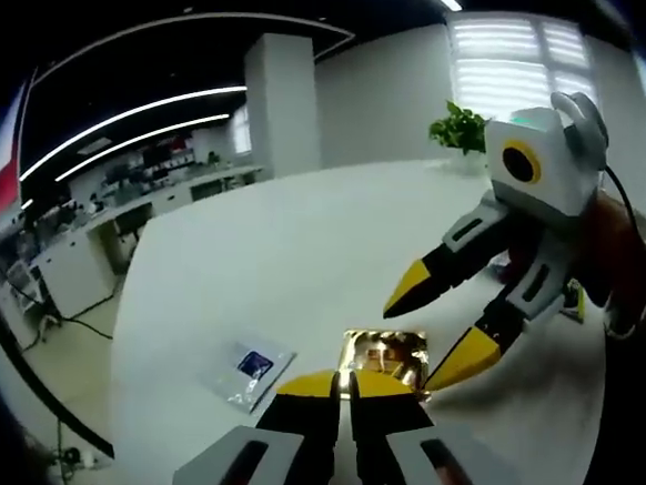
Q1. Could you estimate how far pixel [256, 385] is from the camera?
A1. Roughly 13.7 cm.

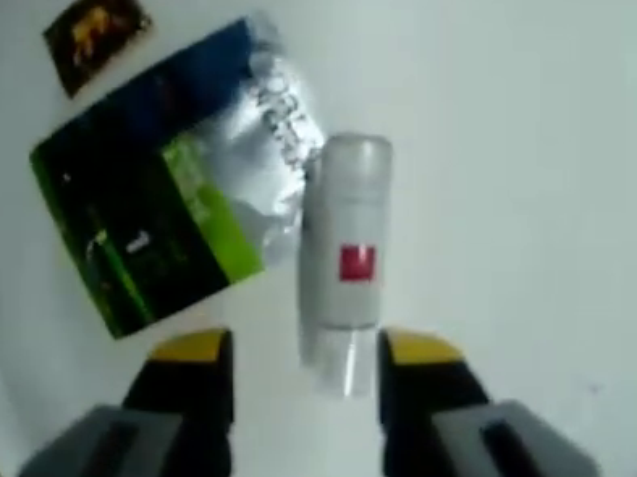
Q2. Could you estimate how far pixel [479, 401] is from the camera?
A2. Roughly 7.4 cm.

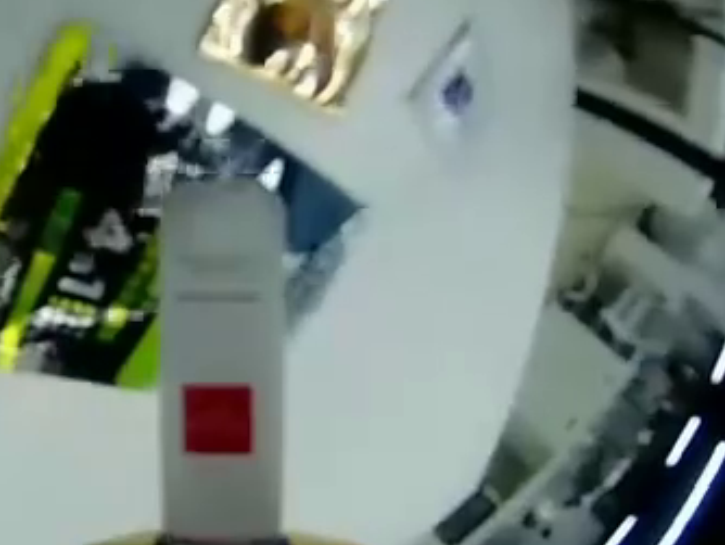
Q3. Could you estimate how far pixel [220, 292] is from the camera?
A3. Roughly 9.4 cm.

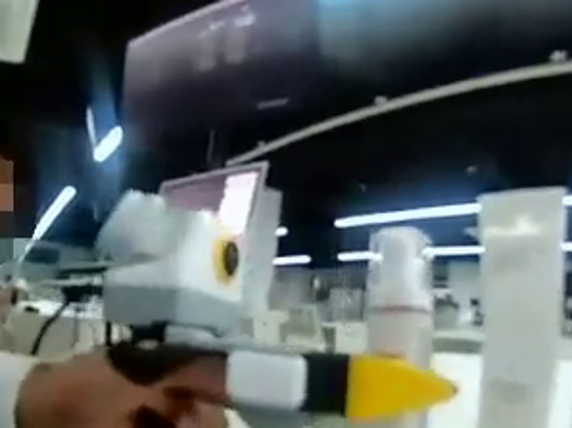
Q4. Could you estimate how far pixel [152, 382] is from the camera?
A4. Roughly 14.9 cm.

